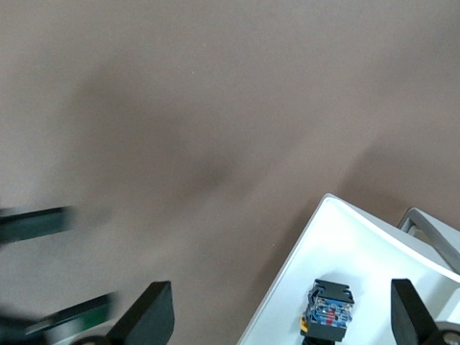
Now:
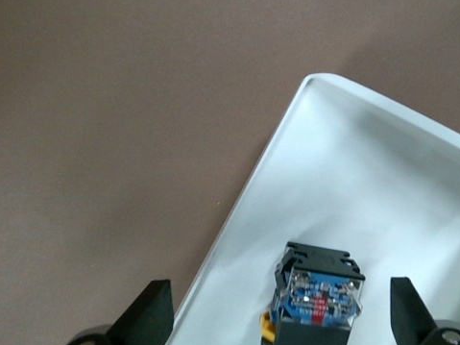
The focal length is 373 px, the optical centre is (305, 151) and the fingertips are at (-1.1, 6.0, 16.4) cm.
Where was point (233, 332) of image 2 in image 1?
[285, 325]
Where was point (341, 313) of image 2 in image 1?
[341, 320]
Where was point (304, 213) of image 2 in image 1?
[325, 265]
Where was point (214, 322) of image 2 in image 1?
[272, 318]
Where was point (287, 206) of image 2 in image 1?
[315, 260]
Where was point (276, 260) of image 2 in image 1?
[308, 288]
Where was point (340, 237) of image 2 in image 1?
[343, 278]
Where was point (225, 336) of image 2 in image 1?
[280, 328]
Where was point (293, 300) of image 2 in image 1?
[317, 312]
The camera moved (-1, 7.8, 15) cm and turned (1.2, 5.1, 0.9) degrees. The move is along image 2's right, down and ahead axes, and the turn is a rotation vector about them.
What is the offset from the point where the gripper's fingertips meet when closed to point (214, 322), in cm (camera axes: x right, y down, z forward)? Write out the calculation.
In image 1: (272, 318)
Lens distortion: small
With the camera's turn undone = (272, 318) rotated by (-1.2, -5.1, -0.9) degrees = (240, 330)
Shift in x = 240 - 214 = 26 px
Pixels from centre = 240 - 305 = -65 px
Depth = (focal length * move right - pixels from centre * move ahead) / shift = (373 * (-1) - (-65) * 15) / 26 = (-373 - (-975)) / 26 = 602 / 26 = 23.2 cm
Right of the camera = (x - centre x) * depth / focal length = (214 - 305) * 23.2 / 373 = -5.7 cm
Down from the camera = (y - centre y) * depth / focal length = (322 - 151) * 23.2 / 373 = 10.6 cm
Offset = (right, down, depth) - fingertips = (-5.7, 10.6, 23.2) - (-1.1, 6.0, 16.4) = (-4.6, 4.6, 6.8) cm
Between the fingers? no
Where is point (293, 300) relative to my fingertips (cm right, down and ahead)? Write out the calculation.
In image 1: (317, 312)
Lens distortion: small, but the parallax is too slight for a reliable depth
Estimated depth: about 16.6 cm
Right of the camera = (x - centre x) * depth / focal length = (293 - 305) * 16.6 / 373 = -0.5 cm
Down from the camera = (y - centre y) * depth / focal length = (300 - 151) * 16.6 / 373 = 6.6 cm
Offset = (right, down, depth) - fingertips = (-0.5, 6.6, 16.6) - (-1.1, 6.0, 16.4) = (0.6, 0.6, 0.2) cm
Between the fingers? yes
